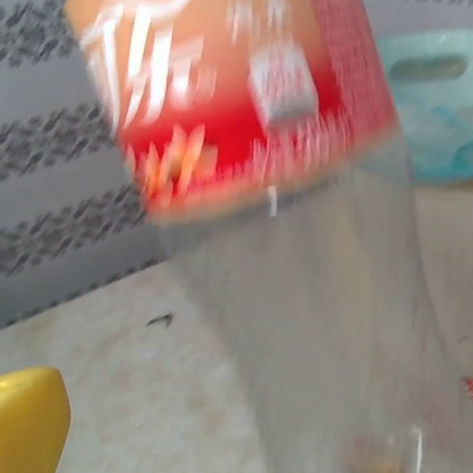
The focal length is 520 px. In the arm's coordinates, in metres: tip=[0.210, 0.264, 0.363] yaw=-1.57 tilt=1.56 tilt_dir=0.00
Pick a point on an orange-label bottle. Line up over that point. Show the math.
Orange-label bottle: pixel (226, 33)
Spot straight below the gripper: below the picture
Error right in the picture ≈ -0.007 m
Error up in the picture ≈ 0.025 m
Picture right, in the arm's axes = (cos(yaw), sin(yaw)) = (cos(-1.57), sin(-1.57)) = (0.001, -1.000)
Picture up, in the arm's axes = (-sin(yaw), cos(yaw)) = (1.000, 0.001)
Move = error right × picture right + error up × picture up = -0.007 × (0.001, -1.000) + 0.025 × (1.000, 0.001) = (0.025, 0.007) m
Goal = tip + move = (0.210, 0.264) + (0.025, 0.007) = (0.235, 0.271) m
Length of the move = √(0.025² + 0.007²) = 0.026 m
Already lined up (within 0.02 m)? 0.026 ≥ 0.02, so no
